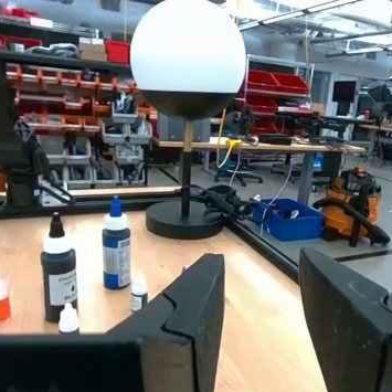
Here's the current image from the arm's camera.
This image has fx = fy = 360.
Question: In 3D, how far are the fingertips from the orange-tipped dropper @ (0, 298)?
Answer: 39cm.

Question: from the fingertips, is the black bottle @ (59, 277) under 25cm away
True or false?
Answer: False.

